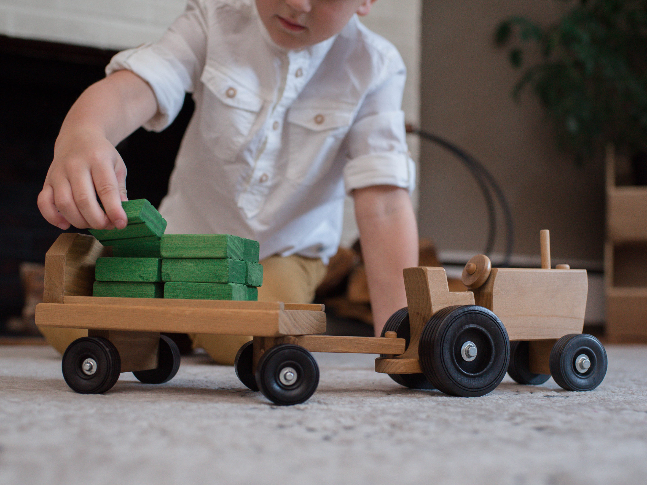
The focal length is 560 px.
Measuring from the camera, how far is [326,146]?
40.2 inches

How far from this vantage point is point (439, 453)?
1.14 ft

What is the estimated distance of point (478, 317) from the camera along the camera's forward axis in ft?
1.86

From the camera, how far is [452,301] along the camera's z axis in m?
0.60

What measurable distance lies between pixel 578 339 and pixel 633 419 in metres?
0.18

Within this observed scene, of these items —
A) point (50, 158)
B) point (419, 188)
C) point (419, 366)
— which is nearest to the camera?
point (419, 366)

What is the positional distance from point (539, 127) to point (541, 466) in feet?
7.58

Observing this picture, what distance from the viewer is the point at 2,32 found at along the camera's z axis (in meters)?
1.65

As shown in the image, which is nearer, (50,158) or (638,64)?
(50,158)

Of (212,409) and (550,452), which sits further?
(212,409)

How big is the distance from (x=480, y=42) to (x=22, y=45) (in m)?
1.74

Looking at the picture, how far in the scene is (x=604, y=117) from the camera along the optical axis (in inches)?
85.5

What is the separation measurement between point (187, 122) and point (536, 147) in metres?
1.47

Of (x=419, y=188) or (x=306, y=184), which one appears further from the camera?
(x=419, y=188)

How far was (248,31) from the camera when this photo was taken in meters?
0.96

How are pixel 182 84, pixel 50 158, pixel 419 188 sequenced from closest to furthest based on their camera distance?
pixel 182 84 < pixel 50 158 < pixel 419 188

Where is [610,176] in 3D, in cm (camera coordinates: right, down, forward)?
(107, -24, 208)

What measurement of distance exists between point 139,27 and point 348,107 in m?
1.10

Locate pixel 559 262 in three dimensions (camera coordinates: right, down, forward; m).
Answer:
(0.96, 0.08, 2.28)

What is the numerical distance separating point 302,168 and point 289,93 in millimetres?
139

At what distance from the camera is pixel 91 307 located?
535 mm

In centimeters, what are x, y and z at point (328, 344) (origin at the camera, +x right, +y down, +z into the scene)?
(0, 10, 56)

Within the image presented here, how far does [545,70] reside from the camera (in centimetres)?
227
